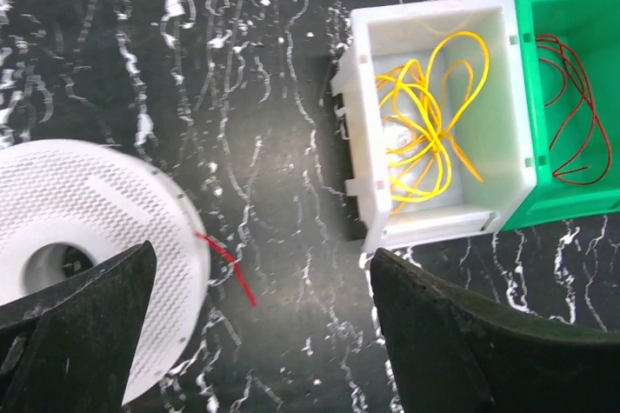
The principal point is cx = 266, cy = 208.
so where's the white perforated spool relative to the camera? x, y, z please, in m, axes x right, y down, z forward. (-0.148, -0.011, 0.260)
